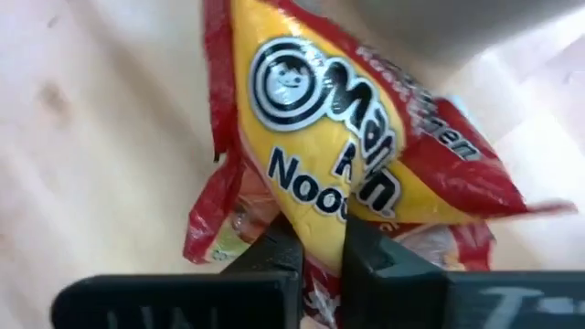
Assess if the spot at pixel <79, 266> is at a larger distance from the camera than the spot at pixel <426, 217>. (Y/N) Y.
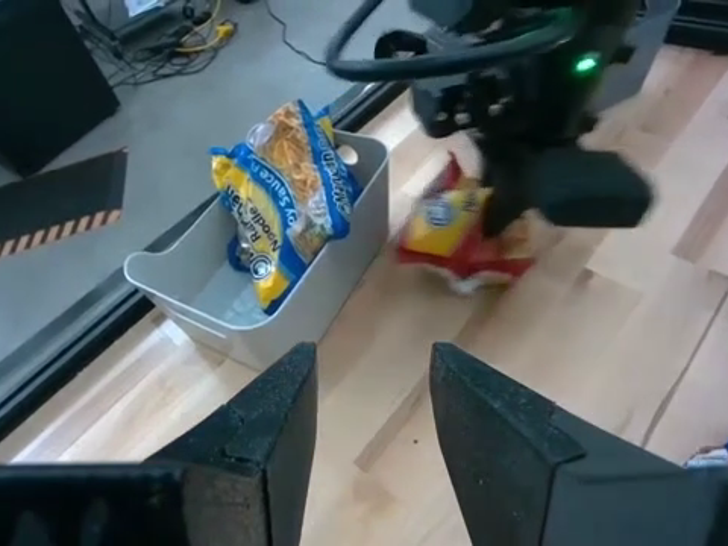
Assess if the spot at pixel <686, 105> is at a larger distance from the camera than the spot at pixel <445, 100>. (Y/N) Y.
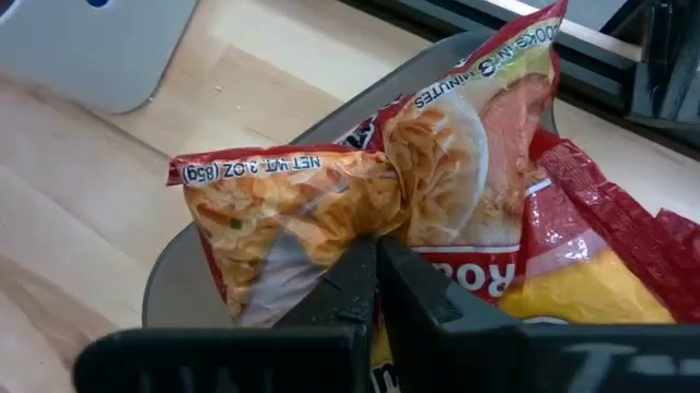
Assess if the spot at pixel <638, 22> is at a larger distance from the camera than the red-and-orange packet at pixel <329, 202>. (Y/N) Y.
